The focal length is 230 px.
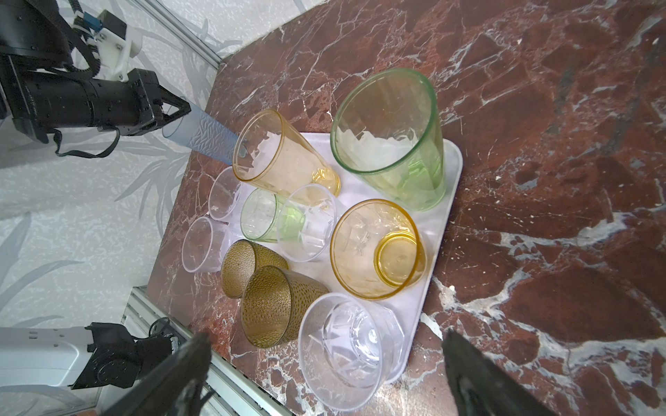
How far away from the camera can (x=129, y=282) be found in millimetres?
677

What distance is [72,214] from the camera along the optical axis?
22.85 inches

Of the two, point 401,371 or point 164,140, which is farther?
point 164,140

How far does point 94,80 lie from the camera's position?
0.992ft

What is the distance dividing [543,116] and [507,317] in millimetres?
192

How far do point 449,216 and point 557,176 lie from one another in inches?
3.84

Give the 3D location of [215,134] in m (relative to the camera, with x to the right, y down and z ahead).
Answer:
(-0.227, -0.145, 0.486)

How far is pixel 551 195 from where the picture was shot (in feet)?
0.72

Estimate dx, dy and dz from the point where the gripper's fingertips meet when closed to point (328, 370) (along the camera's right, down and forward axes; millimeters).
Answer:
(3, 95, 132)

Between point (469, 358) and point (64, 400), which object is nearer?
point (469, 358)

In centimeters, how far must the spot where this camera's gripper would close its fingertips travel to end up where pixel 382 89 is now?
18.5

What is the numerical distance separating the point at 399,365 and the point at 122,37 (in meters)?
0.54

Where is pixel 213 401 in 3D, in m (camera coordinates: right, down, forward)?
(-0.184, 0.296, 0.388)

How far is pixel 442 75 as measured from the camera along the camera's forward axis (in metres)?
0.32

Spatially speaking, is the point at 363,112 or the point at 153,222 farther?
the point at 153,222

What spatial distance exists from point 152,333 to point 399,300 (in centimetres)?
56.3

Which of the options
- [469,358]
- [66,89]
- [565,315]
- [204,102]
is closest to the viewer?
[469,358]

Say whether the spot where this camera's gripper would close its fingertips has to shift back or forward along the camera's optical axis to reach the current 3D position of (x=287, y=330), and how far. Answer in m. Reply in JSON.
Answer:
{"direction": "forward", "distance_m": 0.132}

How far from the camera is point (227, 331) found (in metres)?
0.42

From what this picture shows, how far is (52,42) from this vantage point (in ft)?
0.83

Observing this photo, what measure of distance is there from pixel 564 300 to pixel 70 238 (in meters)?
0.92

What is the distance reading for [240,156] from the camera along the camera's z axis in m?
0.28

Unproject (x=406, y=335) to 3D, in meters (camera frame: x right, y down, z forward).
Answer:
(0.087, 0.126, 0.251)

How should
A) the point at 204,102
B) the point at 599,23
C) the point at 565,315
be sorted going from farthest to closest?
the point at 204,102 > the point at 599,23 > the point at 565,315

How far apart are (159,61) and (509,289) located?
0.95 metres

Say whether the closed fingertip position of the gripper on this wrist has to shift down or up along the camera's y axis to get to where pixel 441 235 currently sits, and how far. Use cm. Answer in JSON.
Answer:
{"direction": "up", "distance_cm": 2.5}

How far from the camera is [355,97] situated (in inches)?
8.00
